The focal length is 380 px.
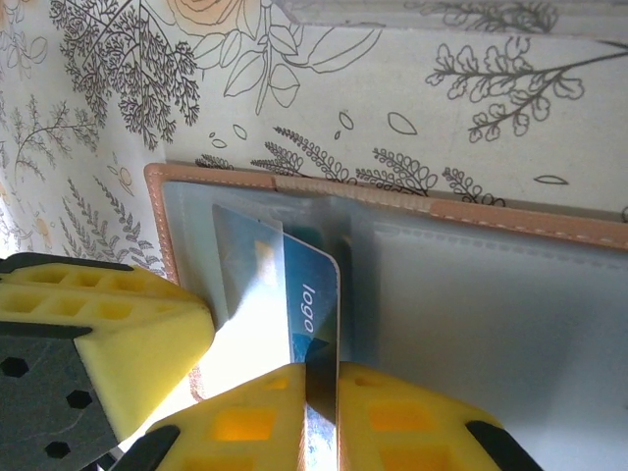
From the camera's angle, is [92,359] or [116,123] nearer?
[92,359]

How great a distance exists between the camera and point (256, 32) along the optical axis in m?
0.09

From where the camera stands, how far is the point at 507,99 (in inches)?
2.57

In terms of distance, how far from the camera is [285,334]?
0.354 feet

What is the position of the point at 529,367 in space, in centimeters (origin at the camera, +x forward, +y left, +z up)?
(7.8, -4.4, -2.7)

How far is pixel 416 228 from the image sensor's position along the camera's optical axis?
80 mm

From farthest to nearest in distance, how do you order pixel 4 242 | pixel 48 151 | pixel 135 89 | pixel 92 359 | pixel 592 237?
pixel 4 242
pixel 48 151
pixel 135 89
pixel 92 359
pixel 592 237

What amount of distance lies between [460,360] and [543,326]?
0.064 feet

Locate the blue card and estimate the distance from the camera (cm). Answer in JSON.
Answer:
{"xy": [309, 285], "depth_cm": 9.0}

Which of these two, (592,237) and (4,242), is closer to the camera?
(592,237)

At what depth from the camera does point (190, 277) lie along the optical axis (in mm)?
137

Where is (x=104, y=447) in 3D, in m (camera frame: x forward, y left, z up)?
(0.107, 0.060, -0.060)

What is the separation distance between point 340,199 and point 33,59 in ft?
0.54

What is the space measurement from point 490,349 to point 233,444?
2.17 inches

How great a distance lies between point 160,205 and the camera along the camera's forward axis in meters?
0.14

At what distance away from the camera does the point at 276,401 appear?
0.234ft

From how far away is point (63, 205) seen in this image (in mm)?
202

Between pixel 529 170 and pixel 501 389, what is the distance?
0.156 ft
